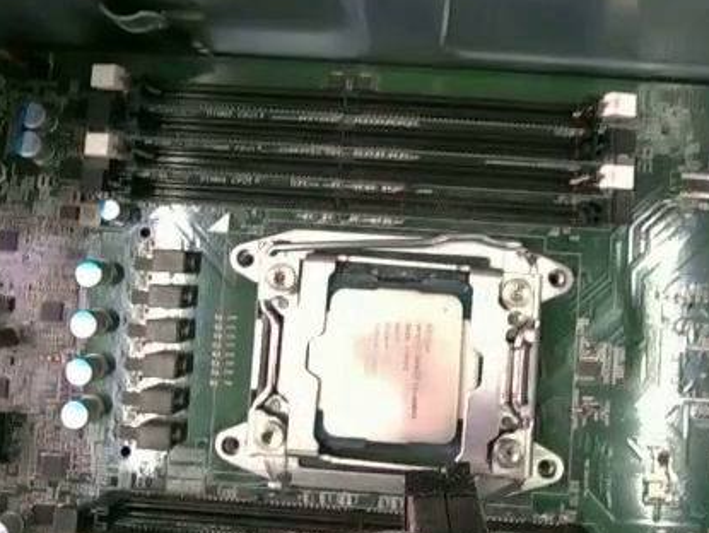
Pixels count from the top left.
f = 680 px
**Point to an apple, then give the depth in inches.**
not visible

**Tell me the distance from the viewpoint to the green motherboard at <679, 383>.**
roughly 7.7 in

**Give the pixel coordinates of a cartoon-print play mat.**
not in view

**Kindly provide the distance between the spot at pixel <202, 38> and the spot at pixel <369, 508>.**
roughly 5.9 in

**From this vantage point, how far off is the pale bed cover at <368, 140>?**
pale bed cover not found

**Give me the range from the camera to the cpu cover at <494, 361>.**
roughly 7.7 in

